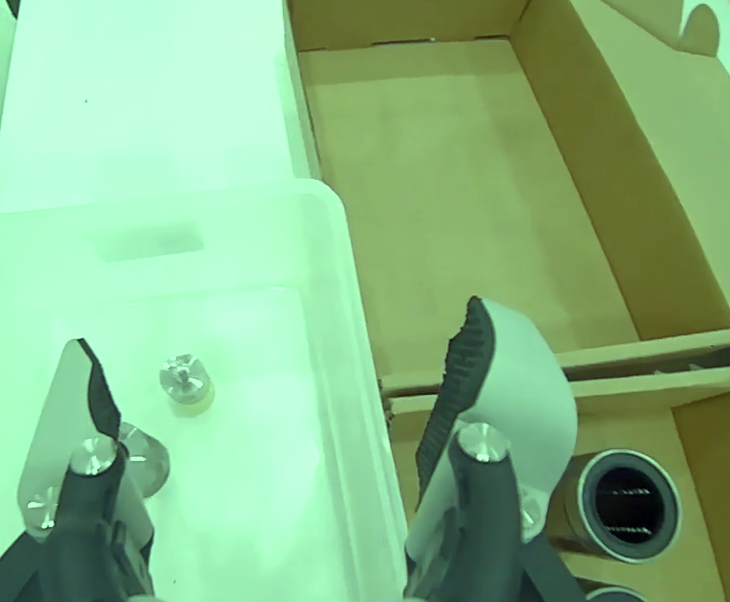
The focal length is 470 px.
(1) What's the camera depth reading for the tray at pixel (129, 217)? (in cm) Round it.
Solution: 22 cm, roughly.
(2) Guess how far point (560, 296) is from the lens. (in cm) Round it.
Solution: The depth is 34 cm.
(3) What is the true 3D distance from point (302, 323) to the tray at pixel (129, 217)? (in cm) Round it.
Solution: 13 cm
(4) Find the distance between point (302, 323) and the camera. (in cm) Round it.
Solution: Somewhere near 31 cm.
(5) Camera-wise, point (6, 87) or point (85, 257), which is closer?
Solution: Point (85, 257) is closer to the camera.
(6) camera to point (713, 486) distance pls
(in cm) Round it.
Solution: Roughly 29 cm.
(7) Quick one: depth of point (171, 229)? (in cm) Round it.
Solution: Estimated at 24 cm.
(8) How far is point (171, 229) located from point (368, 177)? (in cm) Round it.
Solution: It's about 17 cm.
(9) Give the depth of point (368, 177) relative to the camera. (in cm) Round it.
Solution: Estimated at 36 cm.
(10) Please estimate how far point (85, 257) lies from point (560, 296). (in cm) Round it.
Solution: approx 31 cm
